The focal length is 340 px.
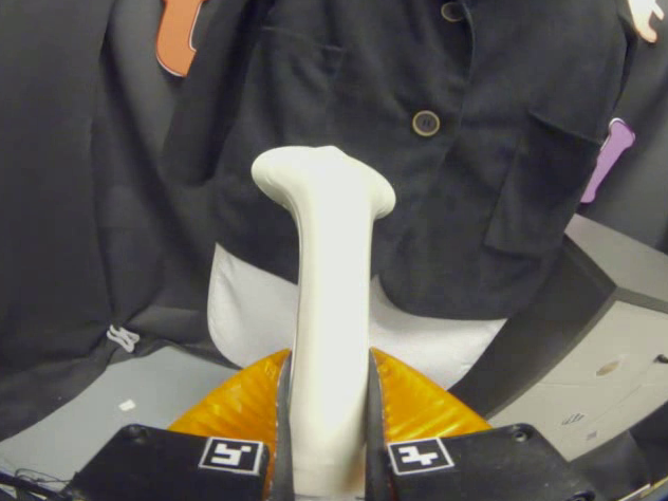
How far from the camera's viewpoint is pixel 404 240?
0.290m

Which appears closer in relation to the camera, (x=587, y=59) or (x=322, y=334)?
(x=322, y=334)

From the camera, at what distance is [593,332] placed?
0.829ft

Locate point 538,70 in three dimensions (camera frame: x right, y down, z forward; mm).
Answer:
(183, -176, 218)

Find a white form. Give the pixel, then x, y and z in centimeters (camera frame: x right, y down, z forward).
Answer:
[253, 311], at (-8.1, 7.1, 33.2)

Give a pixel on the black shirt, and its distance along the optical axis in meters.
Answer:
[390,74], 0.232 meters

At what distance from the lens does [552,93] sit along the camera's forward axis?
0.741 ft

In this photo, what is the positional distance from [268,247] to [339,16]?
0.784 feet

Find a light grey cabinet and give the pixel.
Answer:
[627, 336]

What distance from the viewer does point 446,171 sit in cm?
26.7

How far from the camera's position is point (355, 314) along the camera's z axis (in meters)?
0.124

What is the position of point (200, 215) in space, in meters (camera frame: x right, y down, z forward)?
(-0.384, -0.110, 0.922)

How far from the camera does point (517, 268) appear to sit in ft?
0.998

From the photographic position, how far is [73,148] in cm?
60.9

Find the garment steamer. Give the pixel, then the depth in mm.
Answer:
(331, 295), 125 mm

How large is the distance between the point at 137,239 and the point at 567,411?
1.145 metres

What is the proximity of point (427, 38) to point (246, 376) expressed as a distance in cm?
28.8

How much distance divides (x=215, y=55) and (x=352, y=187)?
0.757 feet

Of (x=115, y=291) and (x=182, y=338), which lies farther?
(x=182, y=338)

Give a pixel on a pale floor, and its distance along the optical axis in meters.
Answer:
[147,401], 0.976 meters

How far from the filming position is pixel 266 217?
0.290 meters

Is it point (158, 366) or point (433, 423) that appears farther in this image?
point (158, 366)
